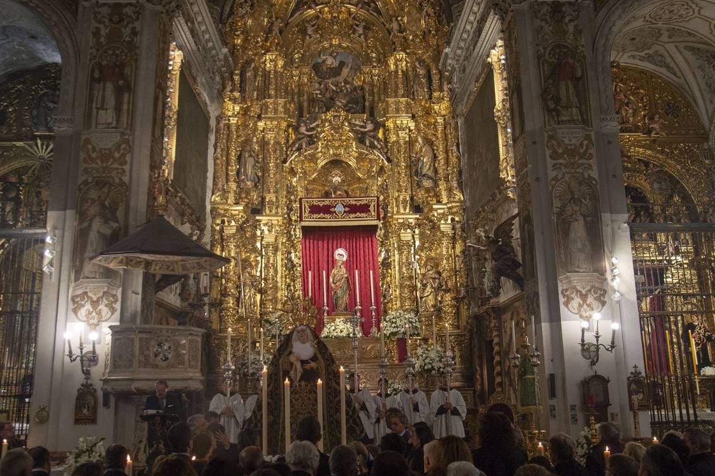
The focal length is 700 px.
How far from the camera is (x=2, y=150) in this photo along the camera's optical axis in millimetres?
19097

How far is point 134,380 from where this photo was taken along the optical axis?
37.0ft

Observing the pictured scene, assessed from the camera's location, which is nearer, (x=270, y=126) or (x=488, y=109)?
(x=488, y=109)

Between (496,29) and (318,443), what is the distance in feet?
41.3

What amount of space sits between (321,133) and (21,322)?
1122 cm

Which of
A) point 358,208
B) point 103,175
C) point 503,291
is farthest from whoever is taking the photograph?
point 358,208

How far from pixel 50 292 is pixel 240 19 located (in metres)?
12.3

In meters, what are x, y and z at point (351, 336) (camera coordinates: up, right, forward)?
(-2.70, -0.18, 19.28)

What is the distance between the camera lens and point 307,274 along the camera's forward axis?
21.3 metres

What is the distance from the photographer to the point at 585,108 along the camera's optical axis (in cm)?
1380

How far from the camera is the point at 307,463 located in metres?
4.77

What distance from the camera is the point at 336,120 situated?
71.3ft

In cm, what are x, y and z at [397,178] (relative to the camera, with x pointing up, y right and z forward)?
(183, 121, 2140)

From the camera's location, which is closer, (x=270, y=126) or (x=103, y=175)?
(x=103, y=175)

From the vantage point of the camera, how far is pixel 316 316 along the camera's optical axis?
800 inches

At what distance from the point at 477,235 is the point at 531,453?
7.04m

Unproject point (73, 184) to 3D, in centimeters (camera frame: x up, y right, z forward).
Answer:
(102, -542, 1324)

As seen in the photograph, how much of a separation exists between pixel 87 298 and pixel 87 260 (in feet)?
2.26

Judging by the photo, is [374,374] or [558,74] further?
[374,374]

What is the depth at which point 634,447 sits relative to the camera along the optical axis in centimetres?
551

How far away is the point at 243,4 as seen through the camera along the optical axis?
21.9m

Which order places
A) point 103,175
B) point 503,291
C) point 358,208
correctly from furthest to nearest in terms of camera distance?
point 358,208, point 503,291, point 103,175

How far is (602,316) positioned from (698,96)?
1017 centimetres
